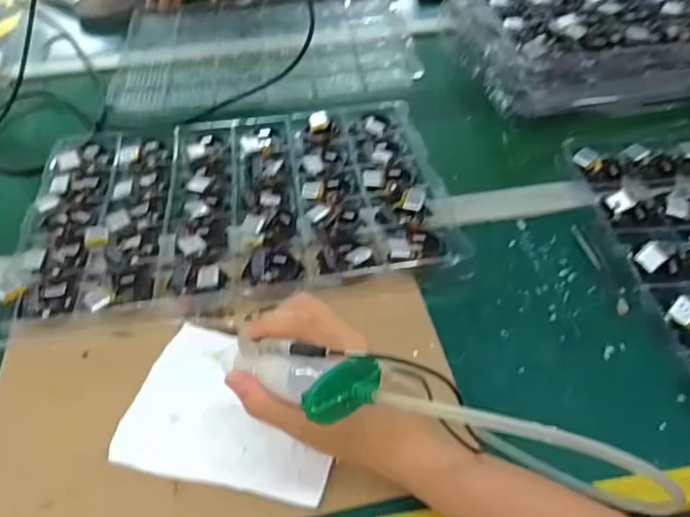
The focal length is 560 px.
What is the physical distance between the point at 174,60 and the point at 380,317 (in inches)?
23.05

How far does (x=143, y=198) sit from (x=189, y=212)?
0.212 ft

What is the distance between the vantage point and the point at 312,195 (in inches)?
24.00

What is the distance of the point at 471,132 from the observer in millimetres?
843

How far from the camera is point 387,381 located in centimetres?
44.1

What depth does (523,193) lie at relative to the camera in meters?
0.607

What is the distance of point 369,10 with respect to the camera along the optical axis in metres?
0.944

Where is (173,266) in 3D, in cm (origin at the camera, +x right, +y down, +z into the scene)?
(-16.6, 0.8, 53.3)

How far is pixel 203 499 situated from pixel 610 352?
0.344 metres

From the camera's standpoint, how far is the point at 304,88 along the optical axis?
0.793 m

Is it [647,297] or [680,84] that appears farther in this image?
[680,84]

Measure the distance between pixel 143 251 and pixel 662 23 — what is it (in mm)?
681

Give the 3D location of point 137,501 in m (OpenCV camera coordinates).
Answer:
(-0.149, 0.174, 0.391)

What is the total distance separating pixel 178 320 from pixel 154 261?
0.241 feet

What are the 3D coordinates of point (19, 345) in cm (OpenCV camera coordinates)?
(-28.7, 7.7, 48.5)

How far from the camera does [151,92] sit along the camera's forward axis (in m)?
0.801

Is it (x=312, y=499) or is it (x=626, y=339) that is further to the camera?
(x=626, y=339)

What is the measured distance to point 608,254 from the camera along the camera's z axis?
53.6 cm

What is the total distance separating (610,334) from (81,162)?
1.969 feet

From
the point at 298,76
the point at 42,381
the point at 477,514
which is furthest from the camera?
the point at 298,76

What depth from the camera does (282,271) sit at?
526 millimetres

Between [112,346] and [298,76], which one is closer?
[112,346]

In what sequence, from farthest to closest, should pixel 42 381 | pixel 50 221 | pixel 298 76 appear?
pixel 298 76 > pixel 50 221 > pixel 42 381
